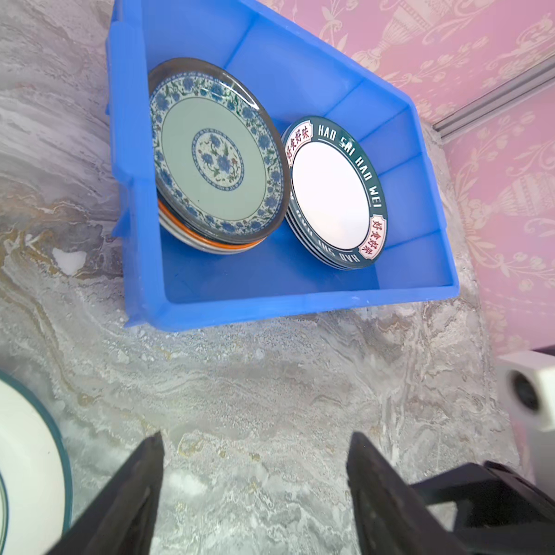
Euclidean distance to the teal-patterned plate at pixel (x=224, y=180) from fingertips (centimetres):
22.2
